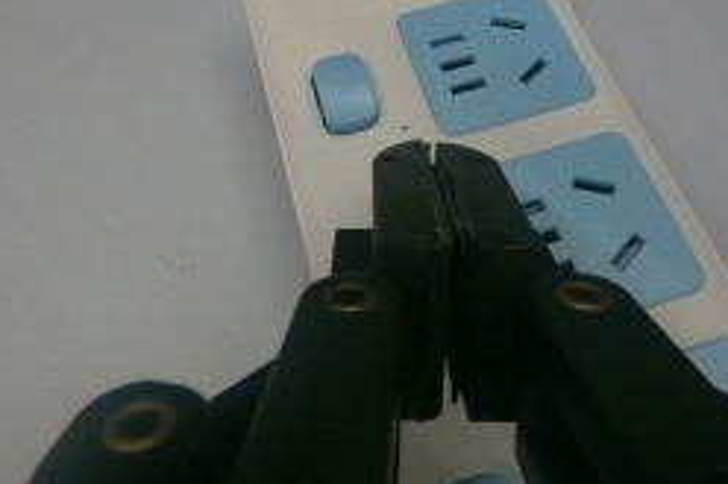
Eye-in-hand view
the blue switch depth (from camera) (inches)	5
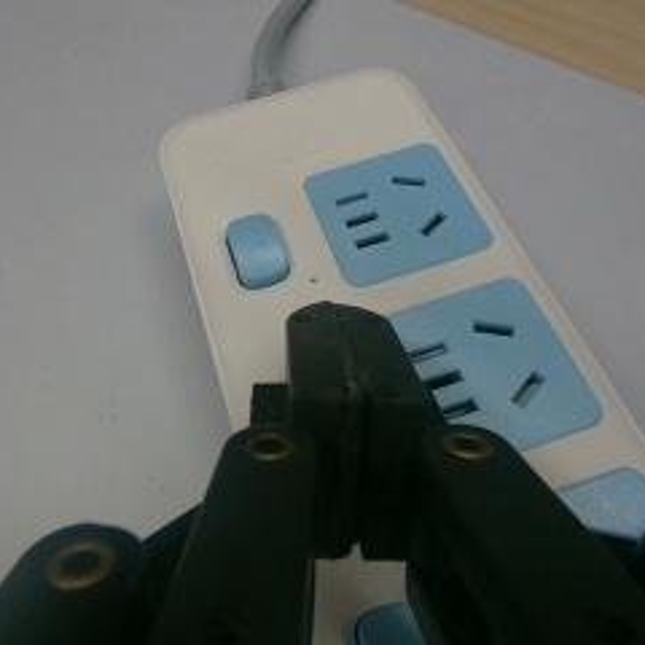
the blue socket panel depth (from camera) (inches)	5
